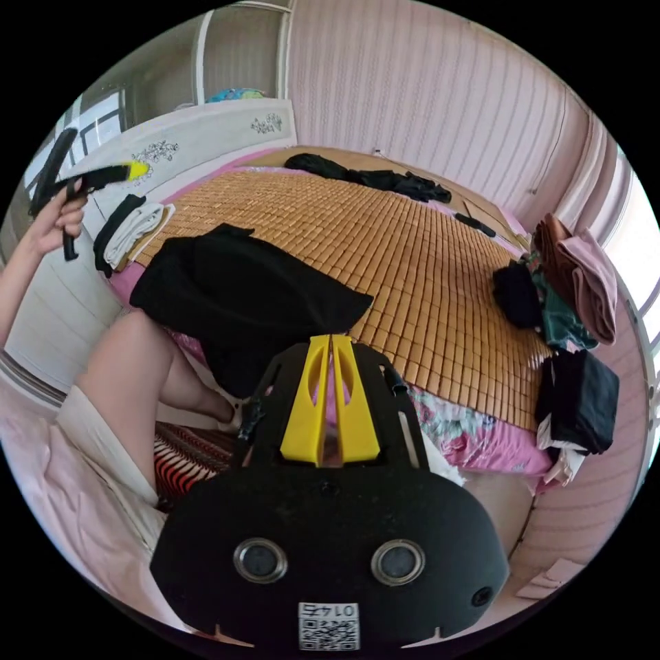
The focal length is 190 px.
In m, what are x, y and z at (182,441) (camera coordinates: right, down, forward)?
(-0.320, 0.223, 0.302)

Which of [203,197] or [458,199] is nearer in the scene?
[203,197]

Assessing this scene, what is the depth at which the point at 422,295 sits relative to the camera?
387 mm

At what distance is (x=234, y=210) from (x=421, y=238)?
0.63 m

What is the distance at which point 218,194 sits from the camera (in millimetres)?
617

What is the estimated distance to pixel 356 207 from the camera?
57.0cm

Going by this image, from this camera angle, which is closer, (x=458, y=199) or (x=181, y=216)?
(x=181, y=216)

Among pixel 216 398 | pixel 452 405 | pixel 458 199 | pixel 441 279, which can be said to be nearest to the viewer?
pixel 452 405

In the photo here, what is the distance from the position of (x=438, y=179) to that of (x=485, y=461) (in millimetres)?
1620

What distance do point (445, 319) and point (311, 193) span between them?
653 mm

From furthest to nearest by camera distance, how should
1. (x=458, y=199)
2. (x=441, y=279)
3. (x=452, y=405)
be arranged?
(x=458, y=199) > (x=441, y=279) > (x=452, y=405)

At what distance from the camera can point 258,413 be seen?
70mm

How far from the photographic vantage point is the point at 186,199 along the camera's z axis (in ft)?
2.00

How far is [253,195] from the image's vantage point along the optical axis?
0.59 m

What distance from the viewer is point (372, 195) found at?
2.120 feet

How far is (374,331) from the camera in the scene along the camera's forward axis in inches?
13.20

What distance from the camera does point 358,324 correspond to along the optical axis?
342mm

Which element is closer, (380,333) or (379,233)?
(380,333)

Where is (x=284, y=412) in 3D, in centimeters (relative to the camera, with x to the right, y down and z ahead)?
(-1.9, 2.9, 7.1)

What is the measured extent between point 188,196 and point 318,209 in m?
0.72

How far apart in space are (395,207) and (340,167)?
461 millimetres

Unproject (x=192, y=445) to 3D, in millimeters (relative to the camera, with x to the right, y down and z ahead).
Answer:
(-306, 235, 316)

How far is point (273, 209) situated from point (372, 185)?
489mm
